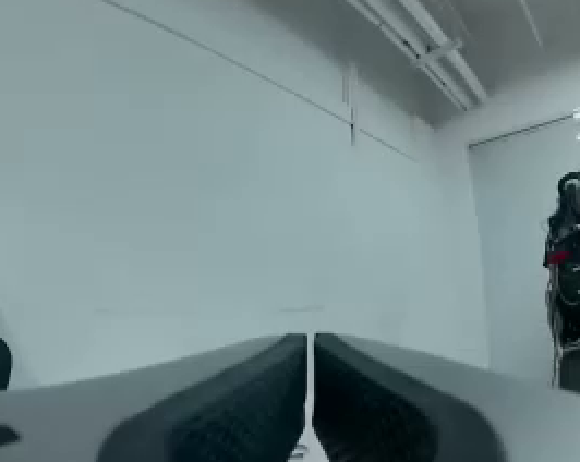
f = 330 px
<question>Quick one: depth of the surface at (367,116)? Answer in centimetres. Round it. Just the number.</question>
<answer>211</answer>
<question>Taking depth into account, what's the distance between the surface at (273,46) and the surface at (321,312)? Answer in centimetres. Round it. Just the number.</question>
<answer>141</answer>
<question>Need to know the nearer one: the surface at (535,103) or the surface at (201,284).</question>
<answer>surface at (201,284)</answer>
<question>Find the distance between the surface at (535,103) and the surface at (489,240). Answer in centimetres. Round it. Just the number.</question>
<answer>125</answer>
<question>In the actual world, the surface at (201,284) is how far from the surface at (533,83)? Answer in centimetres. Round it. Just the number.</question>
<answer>299</answer>
